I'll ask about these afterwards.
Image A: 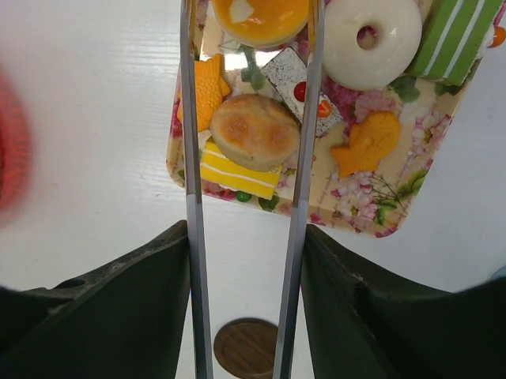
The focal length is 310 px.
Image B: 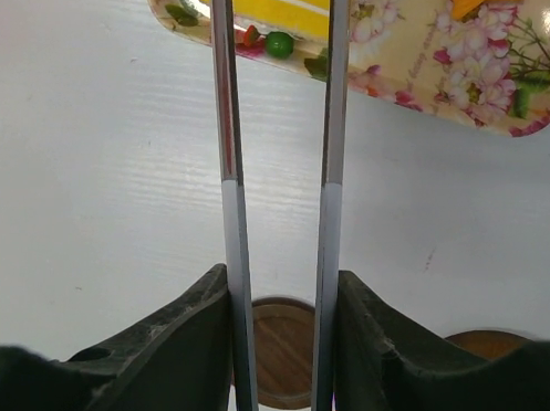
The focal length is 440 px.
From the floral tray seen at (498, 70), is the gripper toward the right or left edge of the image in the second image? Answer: Left.
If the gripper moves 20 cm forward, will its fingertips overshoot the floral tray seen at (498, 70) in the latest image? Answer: Yes.
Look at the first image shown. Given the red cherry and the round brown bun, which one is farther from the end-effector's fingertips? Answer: The red cherry.
